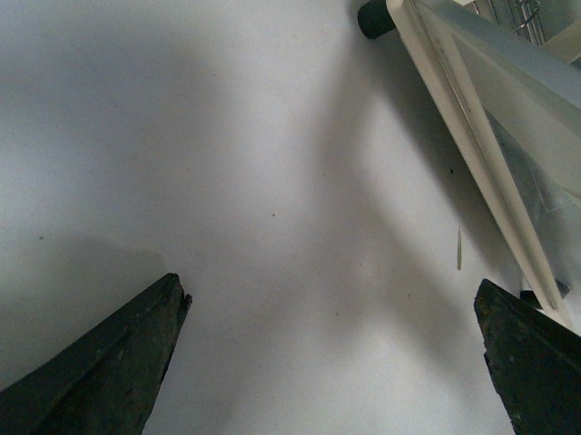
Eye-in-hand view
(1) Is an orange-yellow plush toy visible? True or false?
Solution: False
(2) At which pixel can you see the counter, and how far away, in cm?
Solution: (228, 181), 12 cm
